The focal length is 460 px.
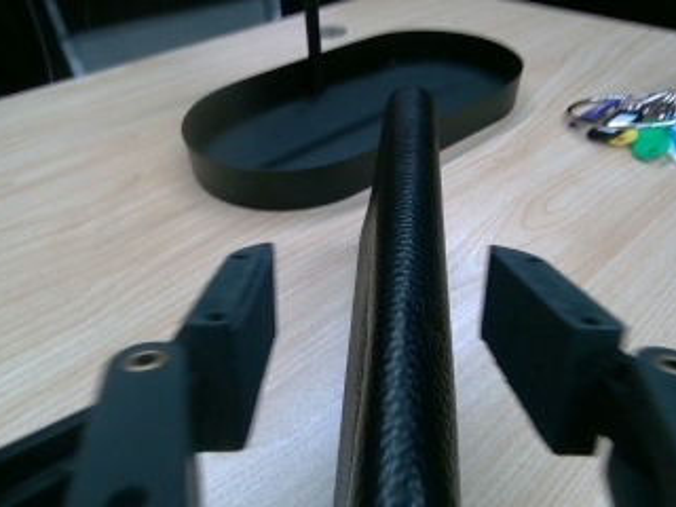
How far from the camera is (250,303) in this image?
0.082m

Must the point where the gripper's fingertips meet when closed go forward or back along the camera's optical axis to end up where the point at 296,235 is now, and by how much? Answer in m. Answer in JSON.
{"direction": "forward", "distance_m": 0.160}

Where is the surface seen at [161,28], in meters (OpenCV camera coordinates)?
(-0.589, -0.752, 1.511)

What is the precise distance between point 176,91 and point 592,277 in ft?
1.292

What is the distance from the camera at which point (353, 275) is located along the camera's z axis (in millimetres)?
246

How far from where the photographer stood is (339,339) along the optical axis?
0.216 metres

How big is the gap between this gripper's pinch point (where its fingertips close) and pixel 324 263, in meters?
0.143

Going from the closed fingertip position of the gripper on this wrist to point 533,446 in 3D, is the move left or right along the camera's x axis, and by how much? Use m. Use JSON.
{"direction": "right", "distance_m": 0.066}

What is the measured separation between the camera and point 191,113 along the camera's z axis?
334 mm

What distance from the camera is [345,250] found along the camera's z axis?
0.859 ft

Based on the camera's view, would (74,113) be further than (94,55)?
No

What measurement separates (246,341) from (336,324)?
0.147m

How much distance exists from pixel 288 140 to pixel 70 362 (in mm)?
219

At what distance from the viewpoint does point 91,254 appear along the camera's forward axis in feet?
0.877

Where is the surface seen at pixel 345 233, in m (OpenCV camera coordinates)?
(0.004, -0.012, 0.273)

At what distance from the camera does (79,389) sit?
201mm

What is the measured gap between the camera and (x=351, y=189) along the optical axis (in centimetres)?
29.5

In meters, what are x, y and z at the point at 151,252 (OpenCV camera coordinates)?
(-0.110, -0.001, 0.268)

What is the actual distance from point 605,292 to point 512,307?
17.3 centimetres

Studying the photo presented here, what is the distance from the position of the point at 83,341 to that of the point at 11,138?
26.3cm

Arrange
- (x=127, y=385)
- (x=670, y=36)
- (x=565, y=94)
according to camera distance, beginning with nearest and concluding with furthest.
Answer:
(x=127, y=385) → (x=565, y=94) → (x=670, y=36)

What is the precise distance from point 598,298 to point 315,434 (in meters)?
0.154

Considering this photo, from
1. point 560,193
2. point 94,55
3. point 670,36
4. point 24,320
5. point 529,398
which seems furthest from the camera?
point 94,55

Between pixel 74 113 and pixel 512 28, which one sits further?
pixel 512 28

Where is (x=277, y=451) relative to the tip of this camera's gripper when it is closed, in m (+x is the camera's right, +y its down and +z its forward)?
(-0.033, 0.071, 0.066)

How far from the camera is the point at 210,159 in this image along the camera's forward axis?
28.4 cm

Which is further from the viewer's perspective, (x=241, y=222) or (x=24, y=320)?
(x=241, y=222)
